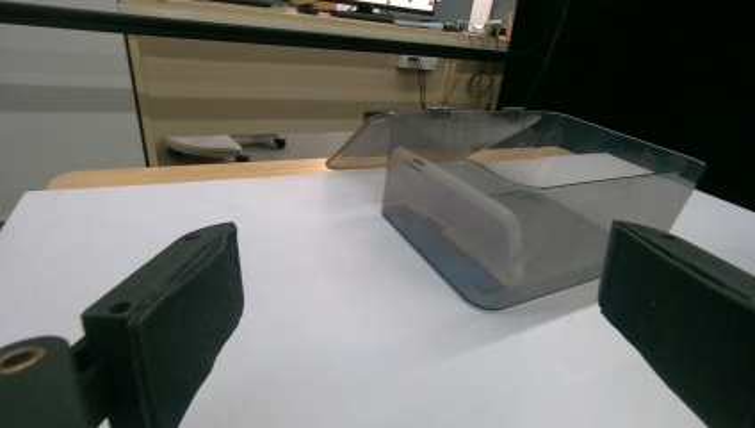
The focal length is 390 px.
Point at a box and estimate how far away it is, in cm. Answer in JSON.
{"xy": [545, 166], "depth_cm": 46.5}
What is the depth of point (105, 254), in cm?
27.6
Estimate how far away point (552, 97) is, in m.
1.488
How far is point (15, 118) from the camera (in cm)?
108.6
